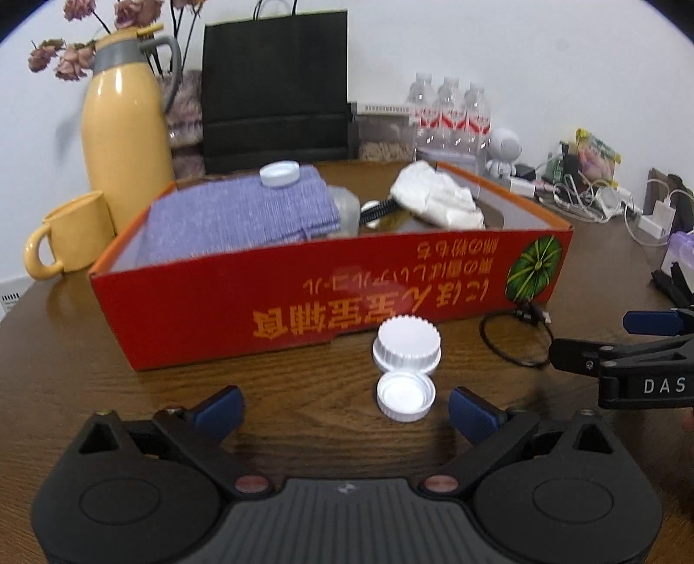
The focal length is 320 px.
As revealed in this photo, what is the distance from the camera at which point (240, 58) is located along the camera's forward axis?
0.394 metres

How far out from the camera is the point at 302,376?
17.8 cm

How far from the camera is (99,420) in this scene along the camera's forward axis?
7.1cm

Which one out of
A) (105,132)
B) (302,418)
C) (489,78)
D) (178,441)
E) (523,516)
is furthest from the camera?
(489,78)

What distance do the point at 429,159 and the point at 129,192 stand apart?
0.493m

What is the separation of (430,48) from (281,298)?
666 millimetres

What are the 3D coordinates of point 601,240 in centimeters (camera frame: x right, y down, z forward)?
(41.2, -11.9, 39.4)

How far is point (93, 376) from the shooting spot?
0.549 feet

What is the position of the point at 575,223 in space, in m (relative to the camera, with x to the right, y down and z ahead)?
(0.398, -0.156, 0.443)

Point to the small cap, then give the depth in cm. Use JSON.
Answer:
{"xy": [405, 397], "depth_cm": 15.7}

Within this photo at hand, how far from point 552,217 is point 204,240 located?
264 mm

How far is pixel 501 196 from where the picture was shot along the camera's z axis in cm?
27.6

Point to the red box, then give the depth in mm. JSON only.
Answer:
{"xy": [303, 295], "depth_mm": 171}

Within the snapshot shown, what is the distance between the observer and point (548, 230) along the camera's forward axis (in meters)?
0.190

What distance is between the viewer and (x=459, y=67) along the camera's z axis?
51.4 centimetres

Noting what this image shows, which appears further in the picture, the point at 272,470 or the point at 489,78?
the point at 489,78

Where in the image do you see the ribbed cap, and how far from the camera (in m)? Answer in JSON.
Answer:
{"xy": [407, 350], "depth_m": 0.174}

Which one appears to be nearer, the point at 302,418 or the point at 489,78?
the point at 302,418

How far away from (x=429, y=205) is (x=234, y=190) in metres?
0.143

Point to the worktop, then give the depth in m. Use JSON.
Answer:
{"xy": [129, 403], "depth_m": 0.154}

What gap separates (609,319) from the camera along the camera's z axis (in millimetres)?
224
